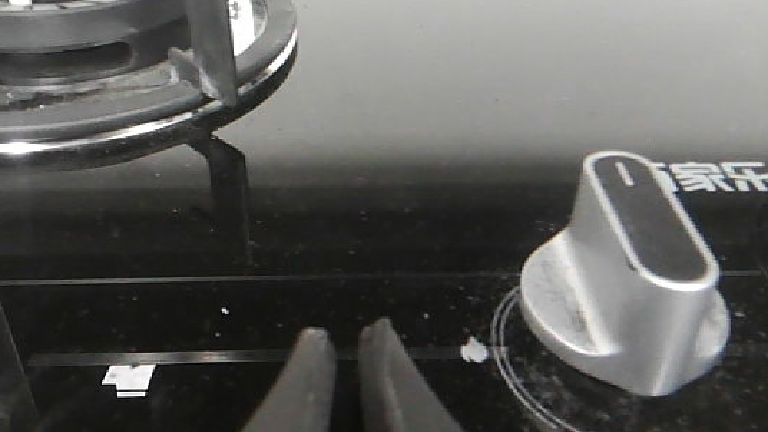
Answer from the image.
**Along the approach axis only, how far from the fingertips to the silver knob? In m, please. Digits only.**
0.019

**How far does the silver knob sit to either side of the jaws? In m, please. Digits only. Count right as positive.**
0.052

